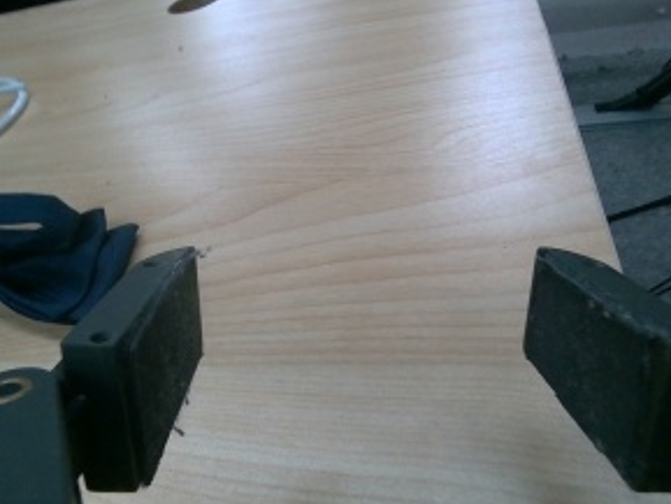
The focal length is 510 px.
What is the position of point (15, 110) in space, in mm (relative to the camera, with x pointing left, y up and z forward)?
(207, 92, 319)

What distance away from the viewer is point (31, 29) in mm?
462

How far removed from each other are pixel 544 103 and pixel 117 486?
0.668ft

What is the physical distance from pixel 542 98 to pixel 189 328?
18.0 centimetres

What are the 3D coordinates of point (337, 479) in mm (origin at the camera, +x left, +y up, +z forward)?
(-1, -55, 121)

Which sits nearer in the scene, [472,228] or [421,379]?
[421,379]

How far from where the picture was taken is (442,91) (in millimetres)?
231

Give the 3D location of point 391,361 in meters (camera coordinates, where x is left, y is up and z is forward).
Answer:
(-0.015, -0.030, 0.141)

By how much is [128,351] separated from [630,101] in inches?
54.53

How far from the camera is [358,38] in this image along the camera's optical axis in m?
0.29

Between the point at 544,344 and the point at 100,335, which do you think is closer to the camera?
the point at 100,335

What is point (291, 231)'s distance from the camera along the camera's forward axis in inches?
7.36

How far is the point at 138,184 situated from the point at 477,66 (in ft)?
0.55

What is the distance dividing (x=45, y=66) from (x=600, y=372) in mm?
431

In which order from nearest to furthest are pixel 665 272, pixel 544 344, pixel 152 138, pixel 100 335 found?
pixel 100 335 < pixel 544 344 < pixel 152 138 < pixel 665 272

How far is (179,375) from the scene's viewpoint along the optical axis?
0.291 ft

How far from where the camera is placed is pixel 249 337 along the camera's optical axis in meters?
0.16

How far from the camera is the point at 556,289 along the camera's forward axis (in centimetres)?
8.8

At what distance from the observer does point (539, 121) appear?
200 mm

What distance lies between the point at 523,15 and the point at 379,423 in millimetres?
235

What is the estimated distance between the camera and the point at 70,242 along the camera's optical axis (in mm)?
183

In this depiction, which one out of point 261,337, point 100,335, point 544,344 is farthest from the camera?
point 261,337

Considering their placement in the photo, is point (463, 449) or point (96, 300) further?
point (96, 300)
